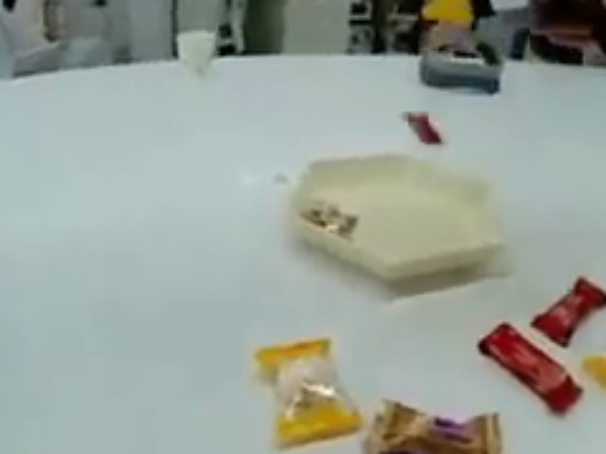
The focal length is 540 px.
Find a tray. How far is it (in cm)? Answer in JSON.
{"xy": [424, 219], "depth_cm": 54.1}
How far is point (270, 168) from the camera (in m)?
0.62
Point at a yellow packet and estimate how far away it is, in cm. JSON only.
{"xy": [313, 404], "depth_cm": 31.7}
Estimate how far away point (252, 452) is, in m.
0.29
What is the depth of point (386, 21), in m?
3.86
